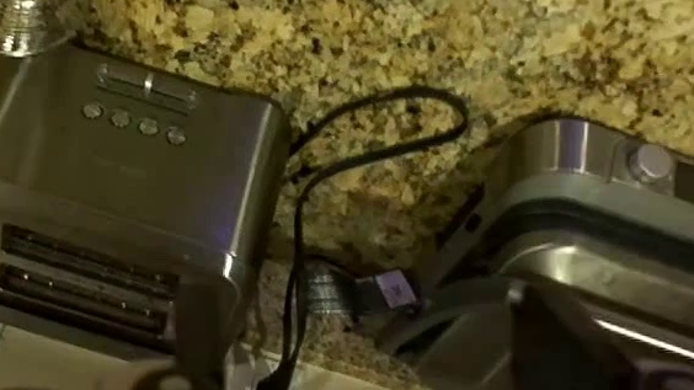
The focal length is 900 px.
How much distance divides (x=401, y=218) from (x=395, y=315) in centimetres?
9.9

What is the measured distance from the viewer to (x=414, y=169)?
2.786 ft

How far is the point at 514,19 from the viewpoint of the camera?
2.388ft

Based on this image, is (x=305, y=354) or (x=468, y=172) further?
(x=305, y=354)

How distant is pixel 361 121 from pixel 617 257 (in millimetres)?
239

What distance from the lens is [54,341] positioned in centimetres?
82.5

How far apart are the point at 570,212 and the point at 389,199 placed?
0.191m

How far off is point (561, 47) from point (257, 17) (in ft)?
0.781

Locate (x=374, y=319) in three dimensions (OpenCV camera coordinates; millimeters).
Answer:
(26, 125, 909)

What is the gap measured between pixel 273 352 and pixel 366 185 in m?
0.194

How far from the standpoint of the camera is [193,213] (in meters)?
0.685

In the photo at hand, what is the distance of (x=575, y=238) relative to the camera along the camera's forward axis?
731 millimetres

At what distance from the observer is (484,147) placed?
32.38 inches

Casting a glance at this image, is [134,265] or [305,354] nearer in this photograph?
[134,265]

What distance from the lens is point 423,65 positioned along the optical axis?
764mm

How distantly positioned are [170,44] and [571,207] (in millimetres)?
354

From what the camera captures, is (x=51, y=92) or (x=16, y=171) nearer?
(x=16, y=171)

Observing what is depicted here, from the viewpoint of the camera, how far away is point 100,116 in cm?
71.1

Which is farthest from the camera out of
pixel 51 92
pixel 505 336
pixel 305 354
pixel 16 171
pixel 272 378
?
pixel 305 354

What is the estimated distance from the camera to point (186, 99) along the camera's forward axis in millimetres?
759

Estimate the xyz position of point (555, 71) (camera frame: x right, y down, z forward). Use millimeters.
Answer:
(162, -96, 759)

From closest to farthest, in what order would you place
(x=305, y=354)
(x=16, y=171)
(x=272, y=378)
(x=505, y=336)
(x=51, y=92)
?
(x=16, y=171)
(x=51, y=92)
(x=505, y=336)
(x=272, y=378)
(x=305, y=354)

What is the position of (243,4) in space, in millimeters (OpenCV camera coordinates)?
(-85, -153, 733)
